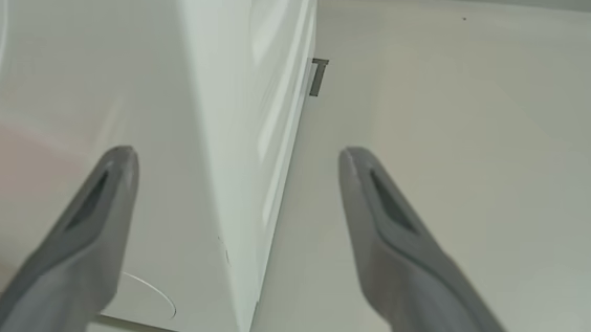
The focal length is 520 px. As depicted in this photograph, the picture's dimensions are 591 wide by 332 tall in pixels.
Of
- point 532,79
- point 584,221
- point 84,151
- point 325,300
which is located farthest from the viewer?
point 532,79

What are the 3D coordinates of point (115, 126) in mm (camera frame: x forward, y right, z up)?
(240, -86, 19)

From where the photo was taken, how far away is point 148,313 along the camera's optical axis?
1.360 feet

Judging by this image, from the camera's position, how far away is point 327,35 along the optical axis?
2.486ft

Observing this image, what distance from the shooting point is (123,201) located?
0.088 m

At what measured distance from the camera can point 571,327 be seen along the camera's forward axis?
0.495 metres

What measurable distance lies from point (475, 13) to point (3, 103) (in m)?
0.726

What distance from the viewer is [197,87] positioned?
0.215 m

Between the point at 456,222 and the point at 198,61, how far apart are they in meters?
0.414

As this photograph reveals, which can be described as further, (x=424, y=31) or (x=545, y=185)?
(x=424, y=31)

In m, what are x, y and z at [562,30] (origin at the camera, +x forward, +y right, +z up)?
(0.777, 0.379, 0.195)

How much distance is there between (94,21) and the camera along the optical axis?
192 millimetres

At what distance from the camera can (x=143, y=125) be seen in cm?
23.6

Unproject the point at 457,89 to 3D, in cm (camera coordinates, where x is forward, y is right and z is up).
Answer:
(68.9, 20.5, 9.9)

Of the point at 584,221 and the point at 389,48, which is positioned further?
the point at 389,48

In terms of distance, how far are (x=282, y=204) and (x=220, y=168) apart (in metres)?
0.296

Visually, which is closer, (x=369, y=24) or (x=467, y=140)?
(x=467, y=140)

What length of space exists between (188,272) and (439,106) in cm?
42.9

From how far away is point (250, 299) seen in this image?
43.0cm

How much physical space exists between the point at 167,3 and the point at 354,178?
11.9 cm

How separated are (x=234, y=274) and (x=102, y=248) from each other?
0.918 feet

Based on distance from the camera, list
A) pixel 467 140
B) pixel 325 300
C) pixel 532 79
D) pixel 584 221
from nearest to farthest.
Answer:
pixel 325 300 < pixel 584 221 < pixel 467 140 < pixel 532 79

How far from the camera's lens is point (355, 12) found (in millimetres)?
794
